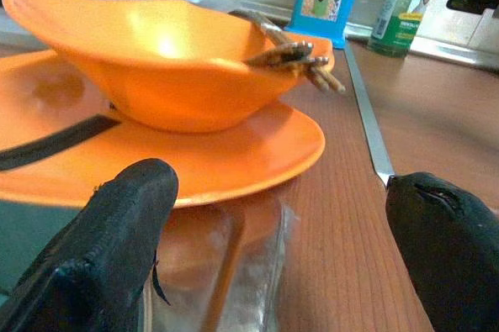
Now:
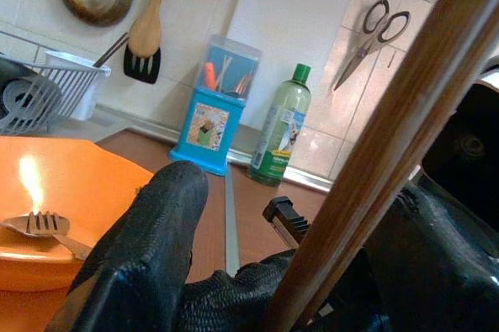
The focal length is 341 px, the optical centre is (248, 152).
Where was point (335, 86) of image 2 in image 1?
out of view
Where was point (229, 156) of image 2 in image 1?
[346, 30]
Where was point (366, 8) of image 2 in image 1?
out of view
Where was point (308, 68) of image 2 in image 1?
out of view
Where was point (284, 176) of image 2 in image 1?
[412, 47]
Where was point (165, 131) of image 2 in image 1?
[275, 10]
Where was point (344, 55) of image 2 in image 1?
out of view
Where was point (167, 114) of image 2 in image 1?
out of view
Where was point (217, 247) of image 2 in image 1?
[351, 105]
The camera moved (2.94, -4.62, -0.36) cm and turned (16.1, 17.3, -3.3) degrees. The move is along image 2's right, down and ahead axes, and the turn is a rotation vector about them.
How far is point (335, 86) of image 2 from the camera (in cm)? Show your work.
Same point in image 1: out of view, so can't triangulate
Estimated depth ≈ 78.1 cm
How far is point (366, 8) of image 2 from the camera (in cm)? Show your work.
Same point in image 1: out of view, so can't triangulate
Estimated depth ≈ 73.1 cm
